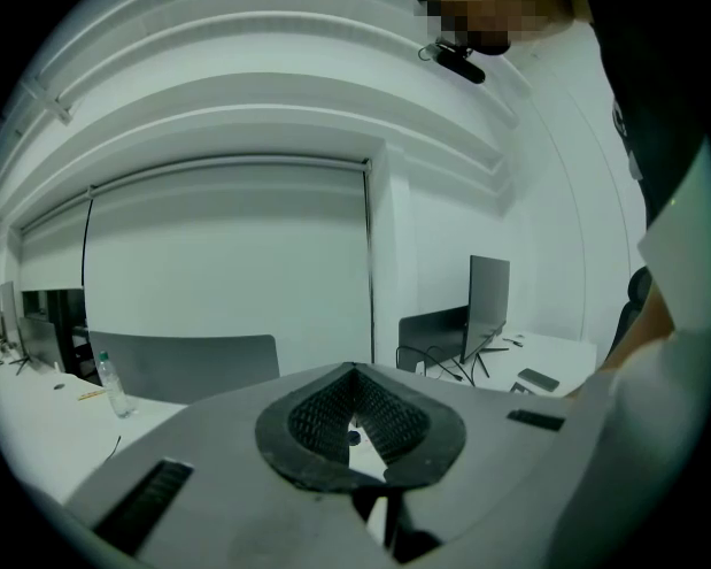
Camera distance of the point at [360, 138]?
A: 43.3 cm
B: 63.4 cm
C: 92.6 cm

B: 63.4 cm

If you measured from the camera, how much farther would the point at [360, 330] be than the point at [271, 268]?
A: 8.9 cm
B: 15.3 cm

B: 15.3 cm

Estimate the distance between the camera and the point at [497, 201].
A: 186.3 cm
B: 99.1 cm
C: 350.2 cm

B: 99.1 cm

